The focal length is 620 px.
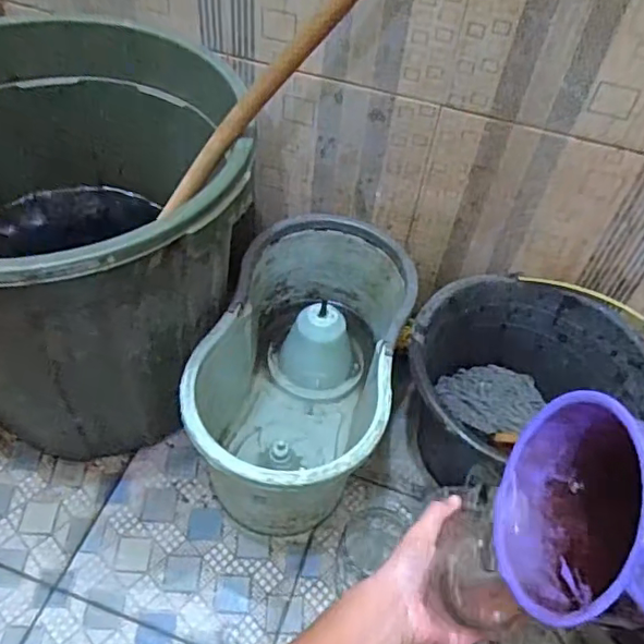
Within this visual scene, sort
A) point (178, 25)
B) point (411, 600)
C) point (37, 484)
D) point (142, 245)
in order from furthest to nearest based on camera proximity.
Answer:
point (37, 484), point (178, 25), point (142, 245), point (411, 600)

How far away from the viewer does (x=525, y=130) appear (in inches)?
25.58

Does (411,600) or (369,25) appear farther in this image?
(369,25)

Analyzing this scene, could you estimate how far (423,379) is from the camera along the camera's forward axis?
0.664 metres

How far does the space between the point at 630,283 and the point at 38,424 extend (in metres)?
0.728

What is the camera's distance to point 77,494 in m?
0.750

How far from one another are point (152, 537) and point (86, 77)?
55.1cm

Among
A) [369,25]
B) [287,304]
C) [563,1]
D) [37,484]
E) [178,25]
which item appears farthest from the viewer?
[287,304]

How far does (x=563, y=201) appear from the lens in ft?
2.294

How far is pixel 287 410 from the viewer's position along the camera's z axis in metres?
0.833

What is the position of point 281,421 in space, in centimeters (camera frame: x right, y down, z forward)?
(-5.4, 13.2, 82.2)

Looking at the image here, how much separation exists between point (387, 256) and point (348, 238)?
0.062 metres

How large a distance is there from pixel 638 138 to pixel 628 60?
84 mm

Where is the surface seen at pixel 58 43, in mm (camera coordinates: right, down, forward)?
(-304, -322, 697)

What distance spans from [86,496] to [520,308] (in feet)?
1.945

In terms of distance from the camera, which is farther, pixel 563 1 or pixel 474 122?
pixel 474 122

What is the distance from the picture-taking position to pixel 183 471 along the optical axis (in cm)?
77.8

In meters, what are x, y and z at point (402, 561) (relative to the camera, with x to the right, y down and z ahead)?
(0.057, 0.171, 0.445)

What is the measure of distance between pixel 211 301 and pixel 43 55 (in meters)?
0.343

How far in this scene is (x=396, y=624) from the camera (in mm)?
416

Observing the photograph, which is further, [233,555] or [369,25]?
[233,555]

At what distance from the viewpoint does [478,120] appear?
0.658 meters

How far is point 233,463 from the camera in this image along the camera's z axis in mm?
580
